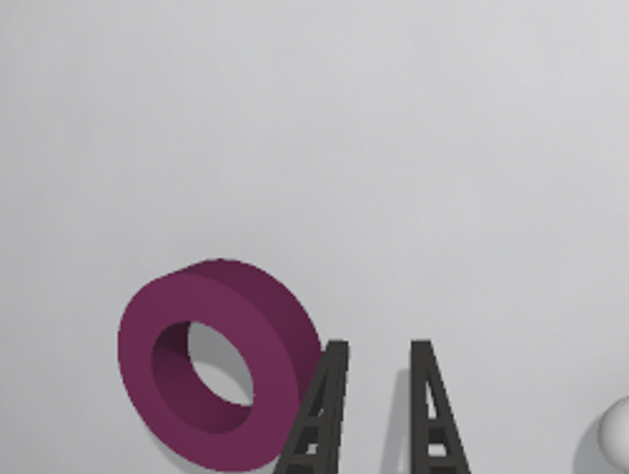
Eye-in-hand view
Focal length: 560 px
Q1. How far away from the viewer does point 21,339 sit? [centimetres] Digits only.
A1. 19.9

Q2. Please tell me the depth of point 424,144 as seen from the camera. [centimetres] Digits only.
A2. 13.2

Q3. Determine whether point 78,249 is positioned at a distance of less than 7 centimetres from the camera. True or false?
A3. False

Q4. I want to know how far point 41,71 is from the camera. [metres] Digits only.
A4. 0.174

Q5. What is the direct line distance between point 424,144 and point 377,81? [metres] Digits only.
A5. 0.020

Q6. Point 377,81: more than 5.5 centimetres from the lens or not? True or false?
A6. True

